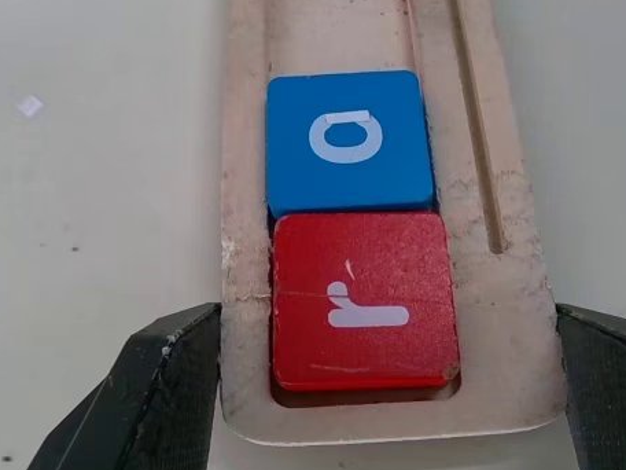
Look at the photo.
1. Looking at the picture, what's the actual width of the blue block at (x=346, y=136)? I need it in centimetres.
about 3.1 cm
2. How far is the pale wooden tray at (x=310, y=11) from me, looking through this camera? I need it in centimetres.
about 12.5 cm
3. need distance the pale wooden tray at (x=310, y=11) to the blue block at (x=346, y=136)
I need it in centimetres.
about 3.9 cm
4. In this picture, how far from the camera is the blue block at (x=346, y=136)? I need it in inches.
about 4.2 in
